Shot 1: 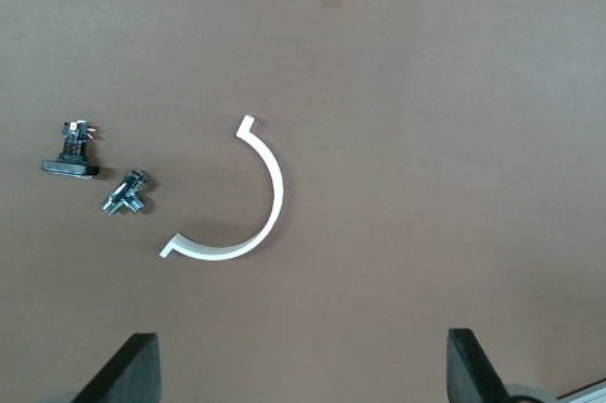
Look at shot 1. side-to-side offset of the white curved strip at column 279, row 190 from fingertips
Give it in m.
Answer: 0.06 m to the left
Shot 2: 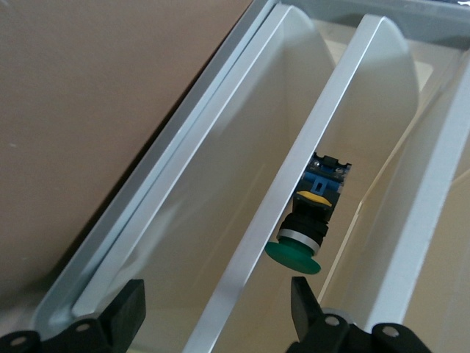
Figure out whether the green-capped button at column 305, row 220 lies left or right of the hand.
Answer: right
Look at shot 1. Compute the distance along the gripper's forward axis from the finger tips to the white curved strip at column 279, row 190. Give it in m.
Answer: 0.41 m
